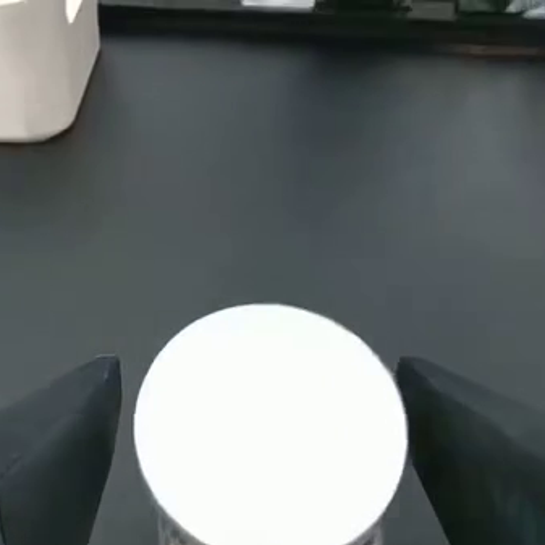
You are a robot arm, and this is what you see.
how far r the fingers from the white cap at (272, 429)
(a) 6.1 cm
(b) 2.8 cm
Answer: b
